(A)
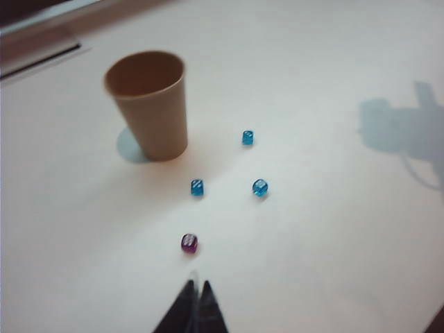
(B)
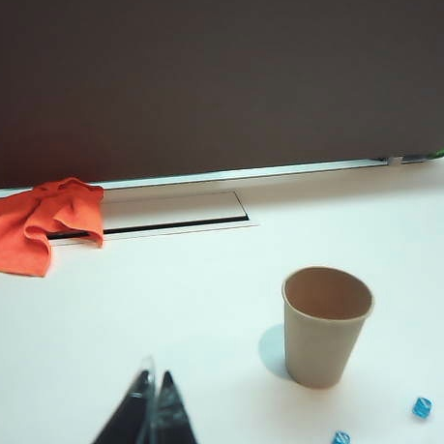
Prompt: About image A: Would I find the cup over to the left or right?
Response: left

